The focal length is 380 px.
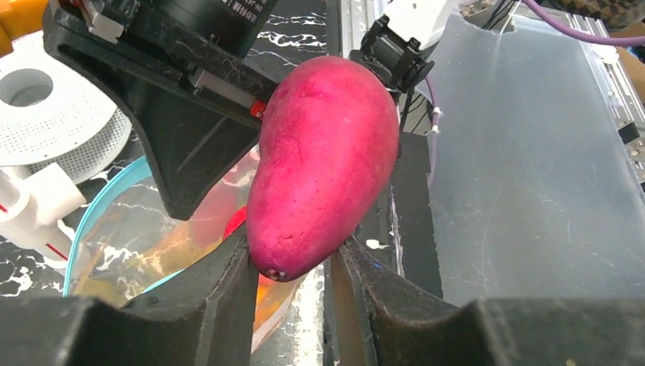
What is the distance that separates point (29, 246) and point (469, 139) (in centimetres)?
57.6

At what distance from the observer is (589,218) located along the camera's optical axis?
0.60 meters

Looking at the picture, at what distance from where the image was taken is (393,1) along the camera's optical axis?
439mm

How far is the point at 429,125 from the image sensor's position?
60.2 cm

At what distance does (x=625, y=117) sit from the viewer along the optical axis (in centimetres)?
73.0

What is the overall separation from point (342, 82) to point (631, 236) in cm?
67.2

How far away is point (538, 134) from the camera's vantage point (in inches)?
25.87

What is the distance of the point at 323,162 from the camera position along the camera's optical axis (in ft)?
0.36

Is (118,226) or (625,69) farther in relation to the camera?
(625,69)

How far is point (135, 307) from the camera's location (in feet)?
0.22

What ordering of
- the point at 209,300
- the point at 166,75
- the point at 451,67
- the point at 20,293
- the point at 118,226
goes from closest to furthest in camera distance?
the point at 209,300
the point at 166,75
the point at 118,226
the point at 20,293
the point at 451,67

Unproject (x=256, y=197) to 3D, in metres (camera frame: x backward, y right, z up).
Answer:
(-0.114, -0.020, -0.004)

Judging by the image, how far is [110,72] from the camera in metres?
0.15

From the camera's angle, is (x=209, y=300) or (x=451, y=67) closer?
(x=209, y=300)

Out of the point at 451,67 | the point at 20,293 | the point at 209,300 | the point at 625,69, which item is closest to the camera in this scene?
the point at 209,300

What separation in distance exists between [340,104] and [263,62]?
504mm

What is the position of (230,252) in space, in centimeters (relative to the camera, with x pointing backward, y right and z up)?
(-10.7, -2.6, -2.0)

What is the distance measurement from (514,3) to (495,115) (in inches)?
10.28

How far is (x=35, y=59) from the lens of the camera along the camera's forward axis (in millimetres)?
416

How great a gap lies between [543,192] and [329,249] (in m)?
0.59

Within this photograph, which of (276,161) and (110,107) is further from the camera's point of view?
(110,107)

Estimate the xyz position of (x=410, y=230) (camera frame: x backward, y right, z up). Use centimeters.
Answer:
(-50.7, 11.4, -6.2)

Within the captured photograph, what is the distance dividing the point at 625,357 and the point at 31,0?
0.23 meters
